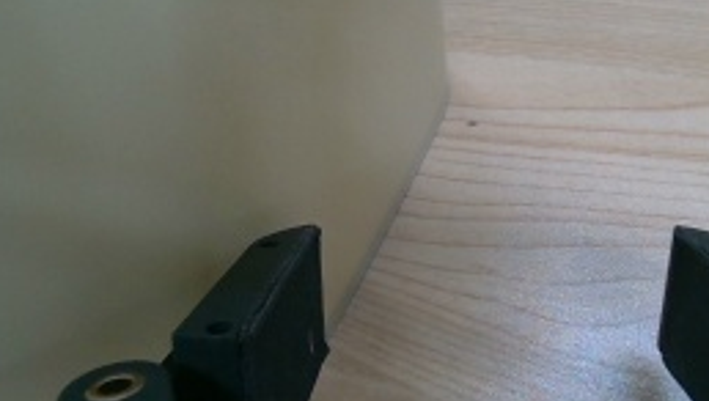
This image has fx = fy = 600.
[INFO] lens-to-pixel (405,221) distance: 0.141 metres
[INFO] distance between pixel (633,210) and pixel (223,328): 0.097 metres
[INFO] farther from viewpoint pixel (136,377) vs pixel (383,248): pixel (383,248)
